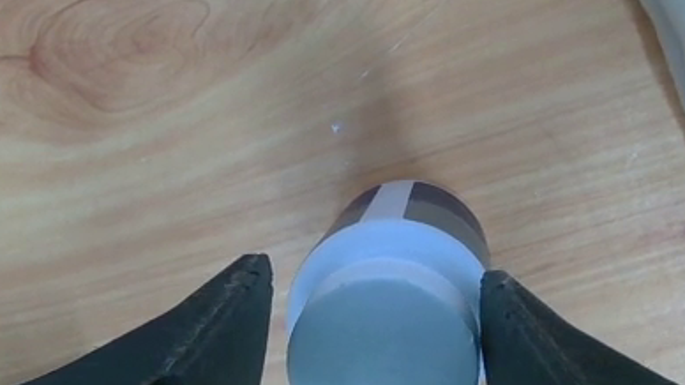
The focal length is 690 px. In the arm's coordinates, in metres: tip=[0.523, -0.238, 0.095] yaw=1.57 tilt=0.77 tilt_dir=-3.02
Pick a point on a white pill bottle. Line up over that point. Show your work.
White pill bottle: at (383, 302)
Where the gripper would land: (372, 275)
Error right in the image ≈ 0.005 m
Error up in the image ≈ -0.001 m
Image right, in the arm's axes = (cos(yaw), sin(yaw)) = (cos(1.57), sin(1.57)) = (0.001, 1.000)
Image up, in the arm's axes = (-sin(yaw), cos(yaw)) = (-1.000, 0.001)
Move = error right · image right + error up · image up = 0.005 · (0.001, 1.000) + (-0.001) · (-1.000, 0.001) = (0.001, 0.005) m
Goal = tip + move = (0.523, -0.238) + (0.001, 0.005) = (0.524, -0.233) m
Distance to move = √(0.001² + 0.005²) = 0.005 m
Lined up before moving (within 0.02 m)? 0.005 < 0.02, so yes
